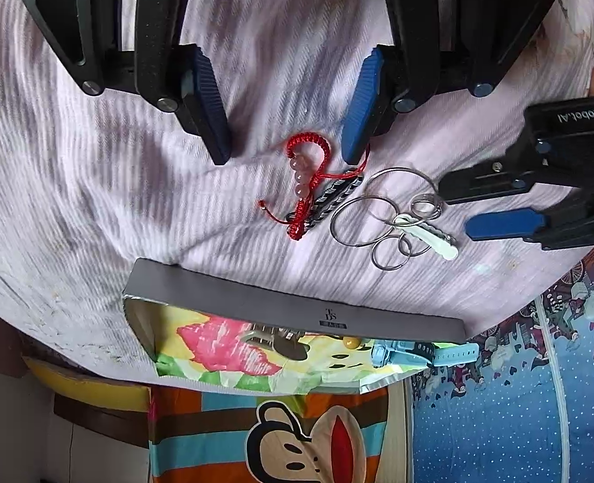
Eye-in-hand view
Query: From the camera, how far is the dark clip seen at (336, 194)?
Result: ~15.0cm
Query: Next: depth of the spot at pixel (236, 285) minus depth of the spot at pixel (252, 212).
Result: ~5.2cm
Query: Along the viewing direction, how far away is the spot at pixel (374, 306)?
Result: ~23.8cm
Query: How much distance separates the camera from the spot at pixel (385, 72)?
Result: ~6.3cm
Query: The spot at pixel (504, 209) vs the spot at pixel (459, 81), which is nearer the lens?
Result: The spot at pixel (459, 81)
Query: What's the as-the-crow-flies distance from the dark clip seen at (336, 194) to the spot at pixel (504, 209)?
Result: ~11.8cm
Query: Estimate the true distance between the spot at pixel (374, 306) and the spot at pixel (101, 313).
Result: ~29.6cm
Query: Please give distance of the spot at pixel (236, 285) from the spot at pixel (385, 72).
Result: ~17.9cm
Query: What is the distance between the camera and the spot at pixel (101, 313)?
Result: ~25.0cm
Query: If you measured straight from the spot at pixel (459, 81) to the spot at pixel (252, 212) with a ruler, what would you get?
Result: ~12.3cm
